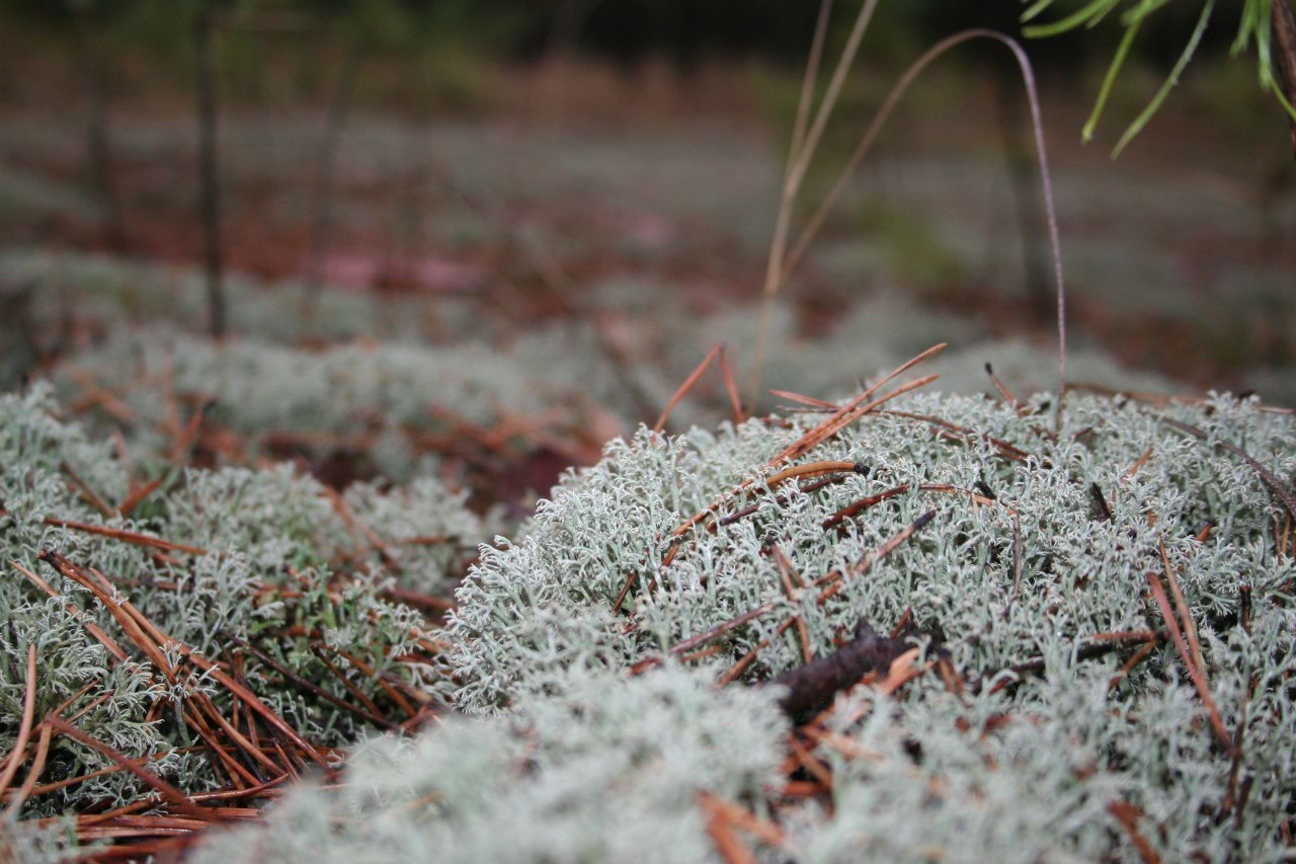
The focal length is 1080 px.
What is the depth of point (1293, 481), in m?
0.271
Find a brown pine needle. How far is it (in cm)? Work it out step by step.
Pixel: (1190, 663)
Edge pixels: (1148, 573), (1230, 753)
Size in pixels = √((1230 − 1148)² + (753 − 573)²) = 198 px
Actual size ≈ 4.1 cm
Depth = focal length × actual size / size in pixels = 1080 × 4.1 / 198 = 22.4 cm
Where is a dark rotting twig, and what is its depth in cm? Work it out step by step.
Pixel: (837, 671)
Edge pixels: (779, 705), (907, 638)
Size in pixels = √((907 − 779)² + (705 − 638)²) = 144 px
Actual size ≈ 2.9 cm
Depth = focal length × actual size / size in pixels = 1080 × 2.9 / 144 = 21.8 cm
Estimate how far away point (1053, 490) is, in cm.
25.7
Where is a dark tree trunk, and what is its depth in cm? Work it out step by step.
Pixel: (209, 172)
Edge pixels: (204, 9), (217, 336)
Size in pixels = √((217 − 204)² + (336 − 9)²) = 327 px
Actual size ≈ 18.7 cm
Depth = focal length × actual size / size in pixels = 1080 × 18.7 / 327 = 61.8 cm
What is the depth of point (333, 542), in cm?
34.6
